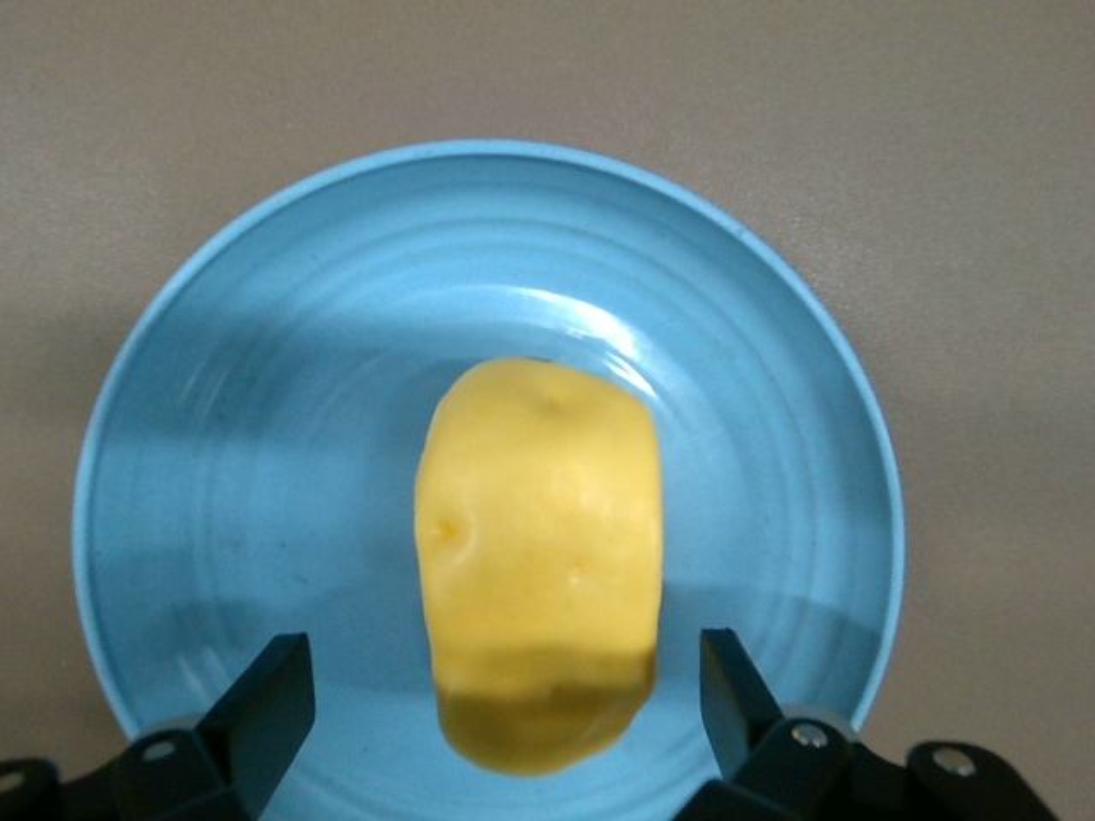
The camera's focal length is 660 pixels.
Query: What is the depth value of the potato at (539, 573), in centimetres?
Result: 13.0 cm
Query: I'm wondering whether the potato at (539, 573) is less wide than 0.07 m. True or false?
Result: true
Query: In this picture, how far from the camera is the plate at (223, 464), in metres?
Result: 0.165 m
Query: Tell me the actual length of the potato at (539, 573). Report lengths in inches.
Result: 3.4 in
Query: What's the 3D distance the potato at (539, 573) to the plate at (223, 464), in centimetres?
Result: 8.9 cm
